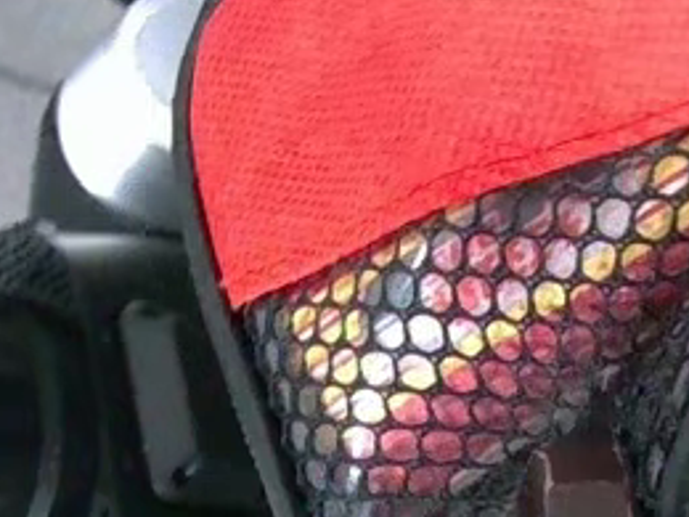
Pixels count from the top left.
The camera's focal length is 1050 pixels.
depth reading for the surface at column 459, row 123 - 11 cm
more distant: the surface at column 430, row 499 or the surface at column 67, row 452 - The surface at column 67, row 452
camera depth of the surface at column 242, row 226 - 13 cm
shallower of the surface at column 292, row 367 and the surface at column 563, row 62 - The surface at column 563, row 62
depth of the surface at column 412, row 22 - 12 cm
